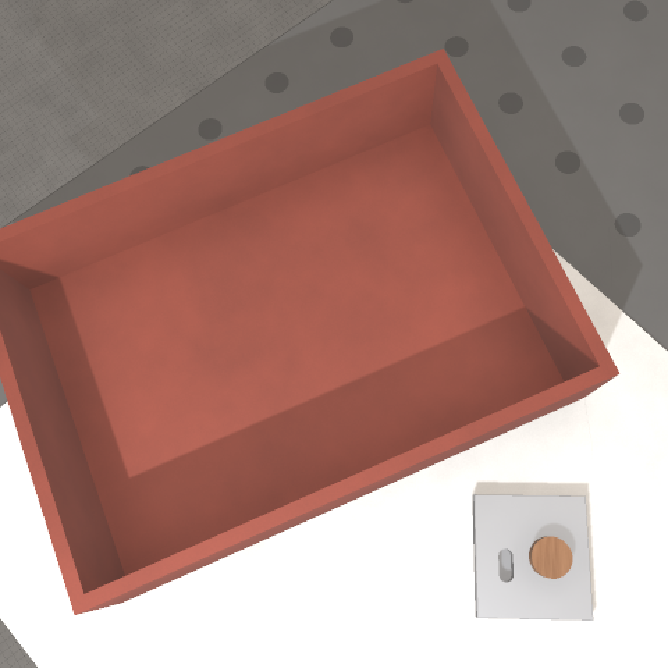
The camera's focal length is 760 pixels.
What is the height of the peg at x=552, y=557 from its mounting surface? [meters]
roughly 0.008 m
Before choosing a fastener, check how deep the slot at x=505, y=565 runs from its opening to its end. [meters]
roughly 0.008 m
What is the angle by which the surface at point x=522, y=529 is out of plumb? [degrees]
roughly 90 deg
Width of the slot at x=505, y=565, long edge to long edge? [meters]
roughly 0.008 m
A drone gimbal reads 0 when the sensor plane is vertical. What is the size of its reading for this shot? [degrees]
roughly 75 deg
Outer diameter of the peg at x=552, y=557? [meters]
roughly 0.022 m
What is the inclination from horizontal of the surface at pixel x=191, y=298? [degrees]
roughly 0 deg
